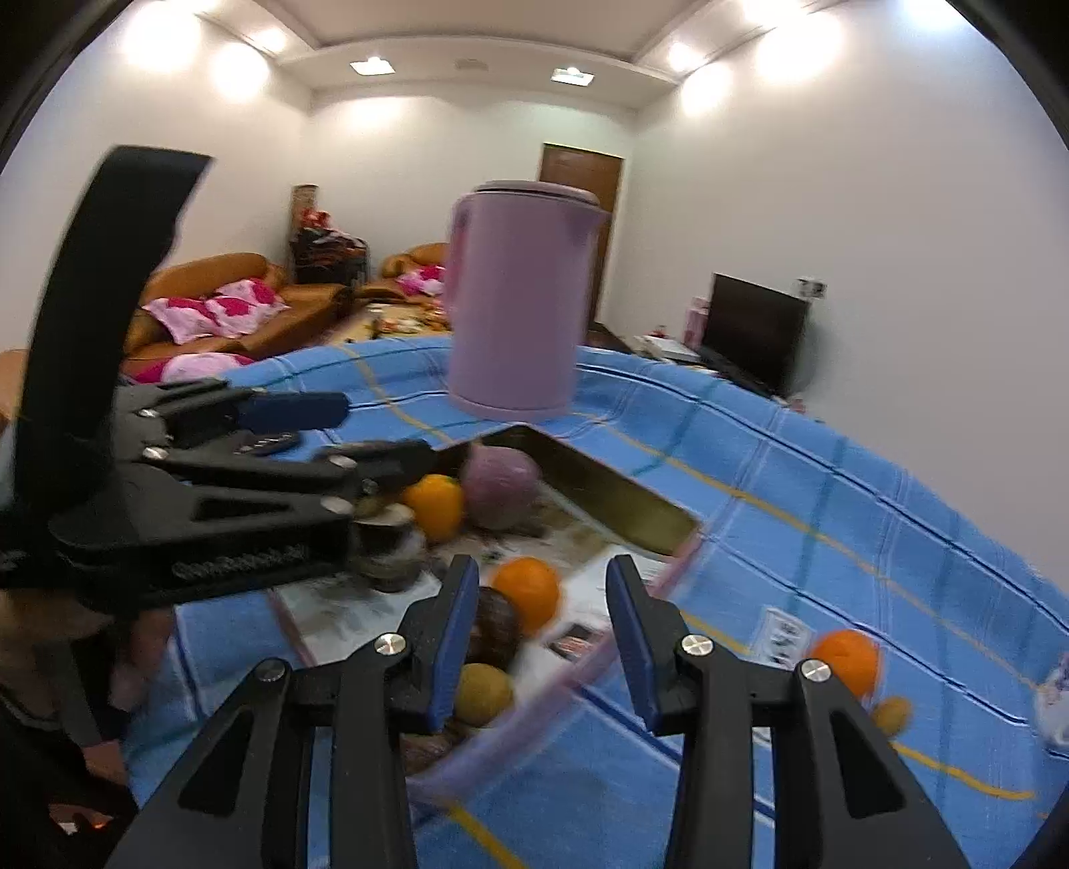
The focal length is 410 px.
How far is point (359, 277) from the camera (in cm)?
344.7
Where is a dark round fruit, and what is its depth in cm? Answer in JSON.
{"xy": [495, 632], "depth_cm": 14.9}
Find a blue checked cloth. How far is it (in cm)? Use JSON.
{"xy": [814, 529], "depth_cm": 29.0}
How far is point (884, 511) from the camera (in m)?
0.279
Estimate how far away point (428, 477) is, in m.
0.224
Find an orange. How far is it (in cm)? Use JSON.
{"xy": [525, 580], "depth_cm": 18.1}
